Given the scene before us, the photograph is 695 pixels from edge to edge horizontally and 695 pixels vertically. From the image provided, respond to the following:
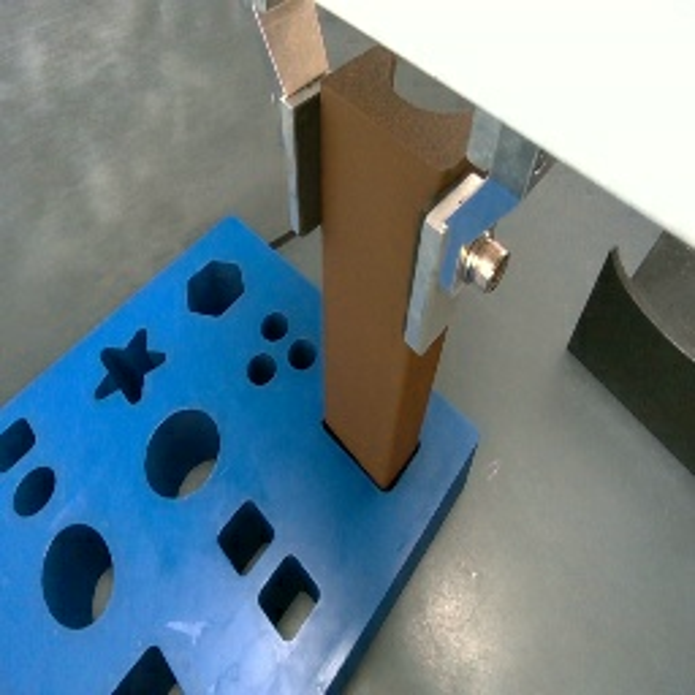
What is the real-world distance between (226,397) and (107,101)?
215 mm

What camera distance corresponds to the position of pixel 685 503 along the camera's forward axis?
26.4 centimetres

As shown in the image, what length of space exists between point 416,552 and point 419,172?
0.162 metres

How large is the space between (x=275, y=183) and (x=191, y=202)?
75 mm

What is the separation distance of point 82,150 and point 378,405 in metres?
0.289

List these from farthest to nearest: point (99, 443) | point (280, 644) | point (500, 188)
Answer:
point (99, 443) → point (280, 644) → point (500, 188)

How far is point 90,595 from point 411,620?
19.3cm

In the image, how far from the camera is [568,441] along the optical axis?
288 mm

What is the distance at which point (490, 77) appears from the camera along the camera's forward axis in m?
0.076

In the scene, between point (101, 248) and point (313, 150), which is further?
point (101, 248)

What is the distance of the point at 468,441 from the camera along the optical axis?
0.237 m

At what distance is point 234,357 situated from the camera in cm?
27.3

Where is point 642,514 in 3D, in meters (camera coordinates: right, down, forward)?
(0.189, 0.077, 0.262)

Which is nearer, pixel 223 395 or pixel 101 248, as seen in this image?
pixel 223 395

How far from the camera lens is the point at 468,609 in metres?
0.243

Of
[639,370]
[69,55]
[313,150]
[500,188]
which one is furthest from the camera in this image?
[69,55]

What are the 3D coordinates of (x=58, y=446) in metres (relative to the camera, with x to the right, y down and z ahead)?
(-0.166, 0.043, 0.249)

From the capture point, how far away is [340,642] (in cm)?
19.3

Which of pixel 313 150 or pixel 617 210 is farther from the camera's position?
pixel 617 210

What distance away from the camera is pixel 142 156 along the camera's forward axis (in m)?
0.342

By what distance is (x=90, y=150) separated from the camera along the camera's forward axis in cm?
32.8

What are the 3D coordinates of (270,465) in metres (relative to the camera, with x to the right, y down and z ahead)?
(-0.038, 0.048, 0.236)

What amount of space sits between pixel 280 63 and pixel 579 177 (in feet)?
1.297
